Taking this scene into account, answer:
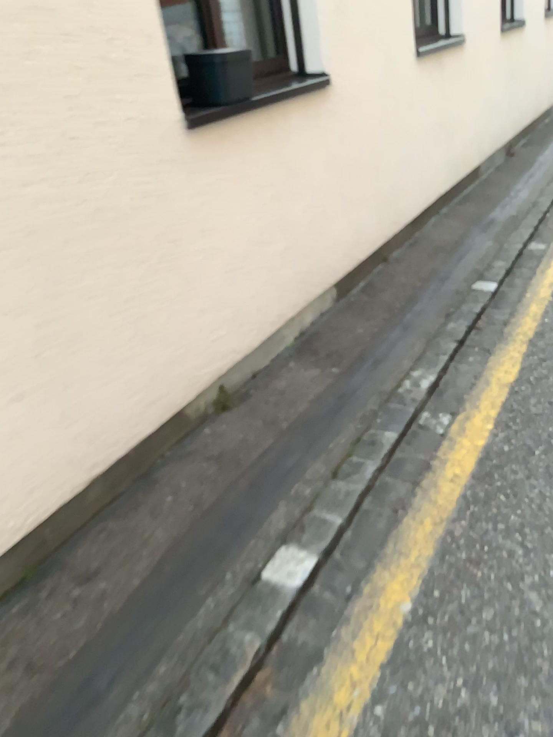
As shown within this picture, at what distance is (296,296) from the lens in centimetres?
306

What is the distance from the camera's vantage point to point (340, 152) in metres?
3.29

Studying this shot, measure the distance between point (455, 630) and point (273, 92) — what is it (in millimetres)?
2219

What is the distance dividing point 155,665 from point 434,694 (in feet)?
2.15

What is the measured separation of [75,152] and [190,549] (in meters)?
1.21

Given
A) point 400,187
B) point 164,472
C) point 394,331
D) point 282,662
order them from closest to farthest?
point 282,662, point 164,472, point 394,331, point 400,187

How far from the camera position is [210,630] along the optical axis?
5.18ft

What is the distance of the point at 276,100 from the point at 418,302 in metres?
1.29

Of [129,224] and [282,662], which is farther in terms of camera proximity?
[129,224]

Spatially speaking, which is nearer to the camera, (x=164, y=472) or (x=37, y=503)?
(x=37, y=503)

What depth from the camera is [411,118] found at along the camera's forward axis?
4203 millimetres

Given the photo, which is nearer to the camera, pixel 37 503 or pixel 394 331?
pixel 37 503

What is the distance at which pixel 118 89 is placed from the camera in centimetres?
190

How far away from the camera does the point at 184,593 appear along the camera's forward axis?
1.69m

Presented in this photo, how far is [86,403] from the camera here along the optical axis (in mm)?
1936

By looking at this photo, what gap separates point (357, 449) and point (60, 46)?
1560 millimetres

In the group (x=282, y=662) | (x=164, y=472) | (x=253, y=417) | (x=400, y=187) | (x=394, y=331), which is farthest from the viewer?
(x=400, y=187)

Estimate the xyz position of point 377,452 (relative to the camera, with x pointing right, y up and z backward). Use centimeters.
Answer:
(36, -32, -219)

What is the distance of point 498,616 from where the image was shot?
152 cm

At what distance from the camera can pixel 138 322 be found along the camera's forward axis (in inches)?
82.5

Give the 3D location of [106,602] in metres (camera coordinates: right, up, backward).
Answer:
(-0.46, -0.66, -1.69)

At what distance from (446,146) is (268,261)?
2.88m

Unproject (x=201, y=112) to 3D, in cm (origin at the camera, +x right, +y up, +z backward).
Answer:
(-28, 93, -231)
